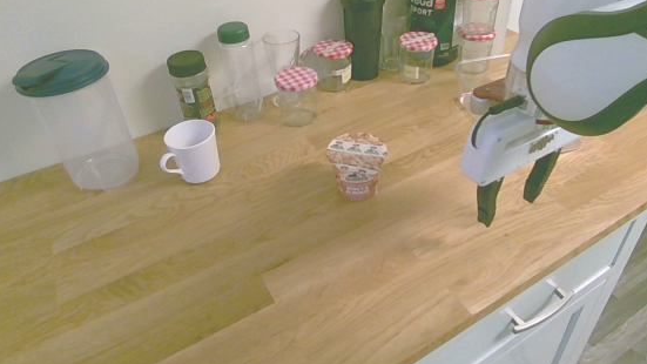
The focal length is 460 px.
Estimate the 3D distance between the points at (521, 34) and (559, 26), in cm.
12.0
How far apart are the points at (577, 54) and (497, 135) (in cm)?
15.6
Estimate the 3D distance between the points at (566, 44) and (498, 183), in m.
0.24
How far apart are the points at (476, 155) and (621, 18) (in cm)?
21.7
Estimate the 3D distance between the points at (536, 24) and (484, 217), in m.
0.27
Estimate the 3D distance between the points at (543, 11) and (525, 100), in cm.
9.7
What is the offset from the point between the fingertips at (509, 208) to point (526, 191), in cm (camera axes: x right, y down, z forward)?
3.1, -2.1, 1.8
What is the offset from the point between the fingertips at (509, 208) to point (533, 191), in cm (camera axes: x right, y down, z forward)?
3.7, -2.2, 0.6
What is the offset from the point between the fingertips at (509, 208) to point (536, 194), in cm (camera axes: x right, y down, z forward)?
3.9, -1.9, 0.4
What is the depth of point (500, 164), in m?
0.53
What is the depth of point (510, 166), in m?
0.54
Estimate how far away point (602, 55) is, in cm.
33.8
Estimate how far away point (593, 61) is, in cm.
34.3
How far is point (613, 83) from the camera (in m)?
0.34
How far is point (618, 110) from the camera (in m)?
0.35
